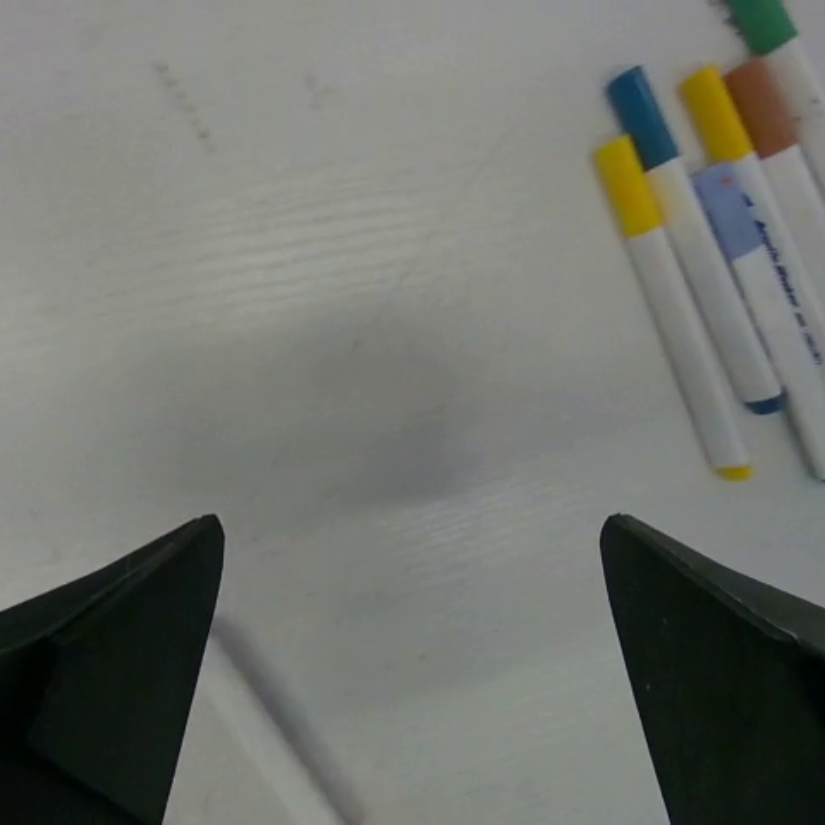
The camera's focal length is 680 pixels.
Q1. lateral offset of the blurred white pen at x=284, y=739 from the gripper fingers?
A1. Left 4.5 cm

